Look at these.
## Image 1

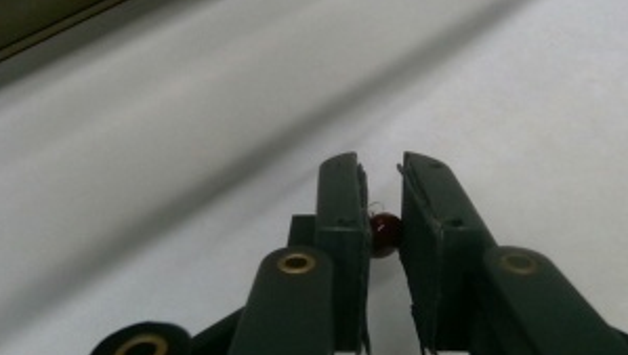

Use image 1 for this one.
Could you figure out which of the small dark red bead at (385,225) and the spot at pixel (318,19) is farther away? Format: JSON {"value": "spot at pixel (318,19)"}
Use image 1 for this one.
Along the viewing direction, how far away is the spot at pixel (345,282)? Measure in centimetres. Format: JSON {"value_cm": 7.8}
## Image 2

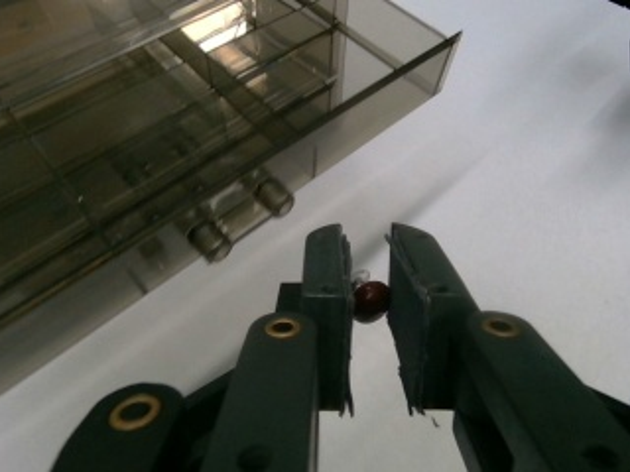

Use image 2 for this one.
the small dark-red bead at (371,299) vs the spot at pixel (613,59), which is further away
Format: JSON {"value": "spot at pixel (613,59)"}
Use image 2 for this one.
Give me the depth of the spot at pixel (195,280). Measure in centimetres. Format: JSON {"value_cm": 21.4}
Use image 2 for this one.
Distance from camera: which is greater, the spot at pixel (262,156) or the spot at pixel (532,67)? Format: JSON {"value": "spot at pixel (532,67)"}
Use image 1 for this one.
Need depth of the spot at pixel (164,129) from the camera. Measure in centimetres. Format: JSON {"value_cm": 13.5}
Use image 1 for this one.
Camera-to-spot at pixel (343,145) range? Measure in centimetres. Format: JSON {"value_cm": 13.4}
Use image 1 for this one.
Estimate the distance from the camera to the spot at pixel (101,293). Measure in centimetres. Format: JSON {"value_cm": 11.7}
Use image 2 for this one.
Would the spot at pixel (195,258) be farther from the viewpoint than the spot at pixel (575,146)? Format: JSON {"value": false}
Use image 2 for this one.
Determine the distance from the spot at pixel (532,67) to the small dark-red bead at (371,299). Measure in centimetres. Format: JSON {"value_cm": 30.5}
